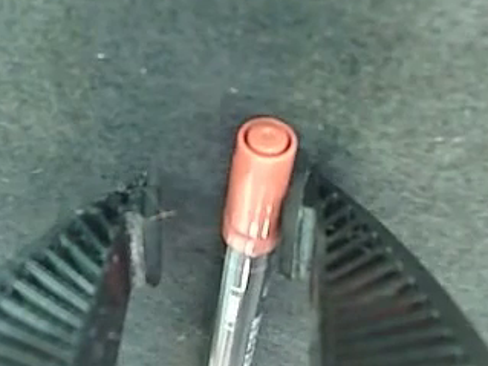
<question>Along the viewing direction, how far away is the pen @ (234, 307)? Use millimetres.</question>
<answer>About 143 millimetres</answer>
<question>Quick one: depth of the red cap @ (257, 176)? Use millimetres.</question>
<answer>About 119 millimetres</answer>
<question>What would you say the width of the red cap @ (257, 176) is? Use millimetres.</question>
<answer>About 11 millimetres</answer>
